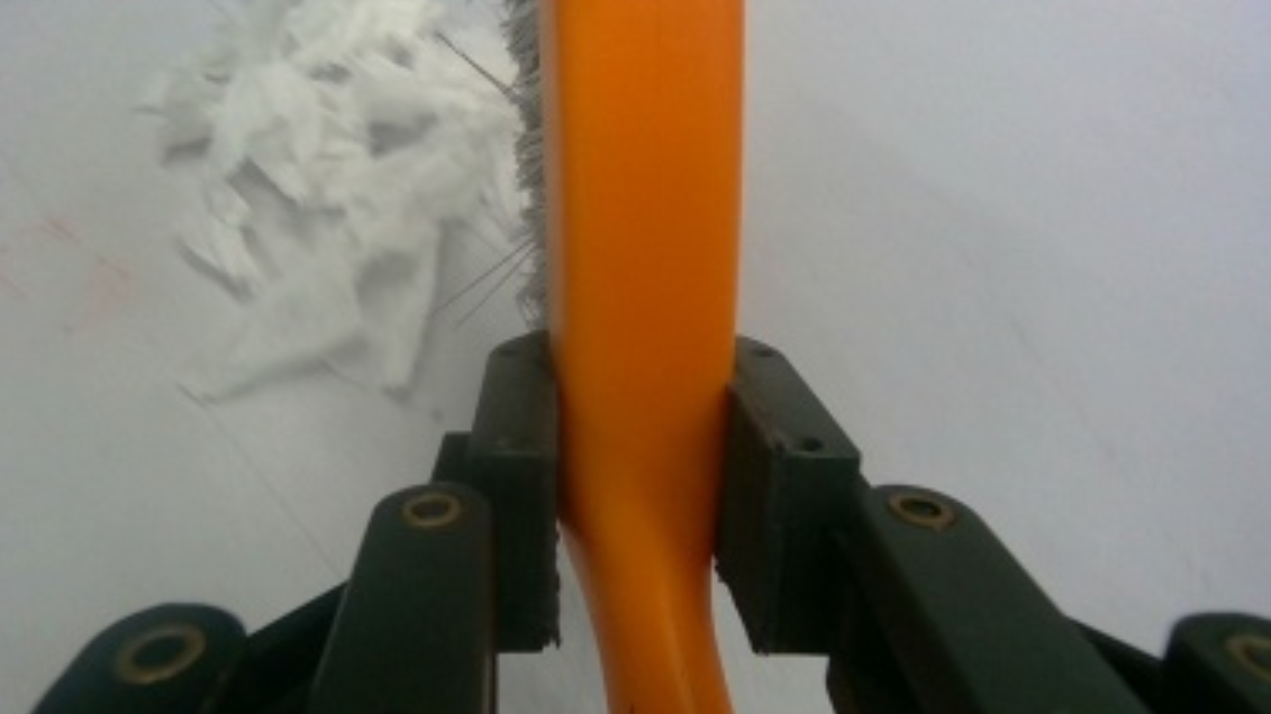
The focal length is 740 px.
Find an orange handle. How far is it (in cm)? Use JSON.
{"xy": [642, 25], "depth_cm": 8.0}
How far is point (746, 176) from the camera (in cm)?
23.0
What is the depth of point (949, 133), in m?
0.236
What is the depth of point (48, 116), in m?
0.255
